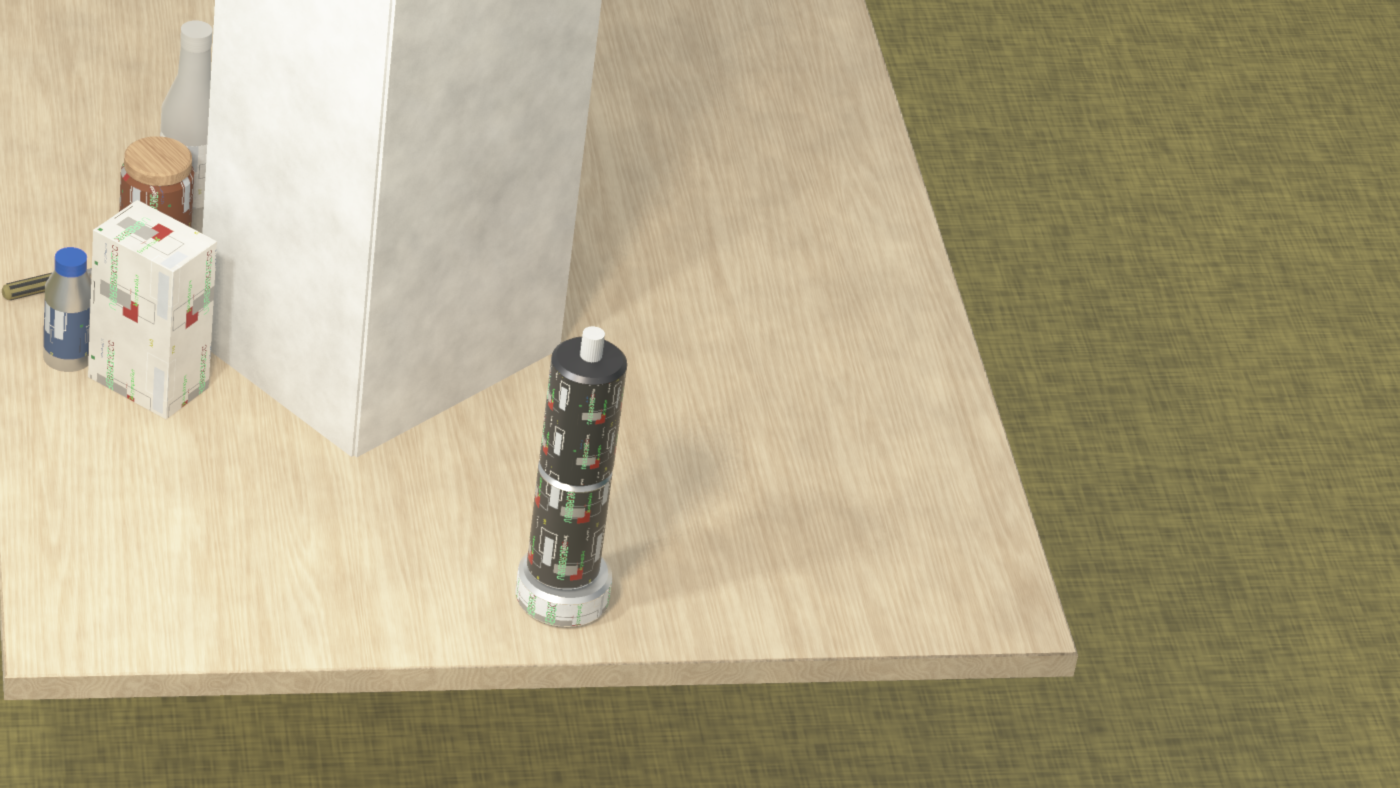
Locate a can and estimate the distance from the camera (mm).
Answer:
(567, 532), 3876 mm

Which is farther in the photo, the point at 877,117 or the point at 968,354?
the point at 877,117

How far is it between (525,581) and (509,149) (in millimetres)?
401

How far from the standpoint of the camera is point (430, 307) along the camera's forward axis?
405.1cm

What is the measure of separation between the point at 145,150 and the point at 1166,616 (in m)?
1.46

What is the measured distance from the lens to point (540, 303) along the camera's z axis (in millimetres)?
4185

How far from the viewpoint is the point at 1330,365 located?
5477 mm

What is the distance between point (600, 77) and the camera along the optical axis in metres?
4.62

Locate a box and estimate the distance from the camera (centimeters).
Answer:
(151,308), 403.4 centimeters

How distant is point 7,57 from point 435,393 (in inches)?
27.60

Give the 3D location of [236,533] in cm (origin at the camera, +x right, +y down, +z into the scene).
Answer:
(-42.1, 12.7, 398.6)

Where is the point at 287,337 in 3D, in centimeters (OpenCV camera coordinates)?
(-38.4, -5.3, 408.6)

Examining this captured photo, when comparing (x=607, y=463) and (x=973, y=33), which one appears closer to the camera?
(x=607, y=463)

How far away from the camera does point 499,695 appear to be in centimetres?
483.2

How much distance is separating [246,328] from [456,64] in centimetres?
39.5

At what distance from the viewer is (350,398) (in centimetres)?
405.2

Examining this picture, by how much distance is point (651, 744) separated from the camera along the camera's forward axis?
4.80 meters

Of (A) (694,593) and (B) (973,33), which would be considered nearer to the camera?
(A) (694,593)

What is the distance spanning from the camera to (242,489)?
4.04 metres
